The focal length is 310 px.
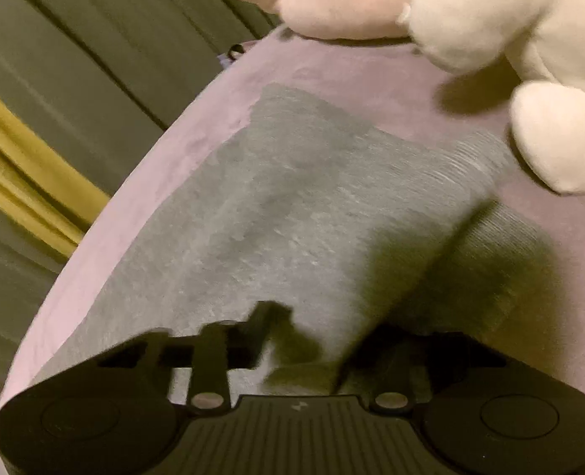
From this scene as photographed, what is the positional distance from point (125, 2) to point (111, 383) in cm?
118.8

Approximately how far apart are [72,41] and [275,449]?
1.163m

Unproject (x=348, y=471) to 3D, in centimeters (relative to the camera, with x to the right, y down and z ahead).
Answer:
(0.8, 3.7, 3.9)

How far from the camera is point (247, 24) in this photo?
101.6cm

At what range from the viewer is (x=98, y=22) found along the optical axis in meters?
0.699

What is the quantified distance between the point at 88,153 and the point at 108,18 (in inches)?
18.82

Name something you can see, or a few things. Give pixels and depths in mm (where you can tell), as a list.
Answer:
- pink plush toy [337, 6]: 228 mm
- white plush toy [547, 78]

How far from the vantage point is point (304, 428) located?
50 millimetres

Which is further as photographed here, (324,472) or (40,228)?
(40,228)

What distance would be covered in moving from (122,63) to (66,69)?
0.670 ft

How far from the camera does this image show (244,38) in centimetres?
103.6

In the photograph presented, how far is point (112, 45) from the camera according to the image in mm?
769

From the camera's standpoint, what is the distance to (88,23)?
677 mm

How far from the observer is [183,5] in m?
0.844

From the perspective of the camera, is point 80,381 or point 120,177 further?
point 120,177

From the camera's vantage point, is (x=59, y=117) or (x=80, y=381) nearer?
(x=80, y=381)

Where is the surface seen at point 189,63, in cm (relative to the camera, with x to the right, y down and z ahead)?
(-38.0, -63.2, 96.2)

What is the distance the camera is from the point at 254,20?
1022 millimetres
